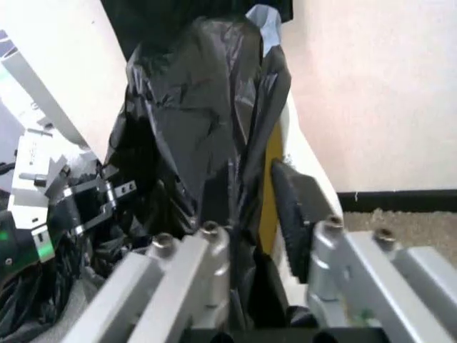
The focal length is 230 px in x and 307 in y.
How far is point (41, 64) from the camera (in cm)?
60.2
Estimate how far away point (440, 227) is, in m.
0.501
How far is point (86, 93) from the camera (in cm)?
62.0
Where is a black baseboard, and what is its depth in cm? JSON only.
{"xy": [402, 200], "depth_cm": 52.7}
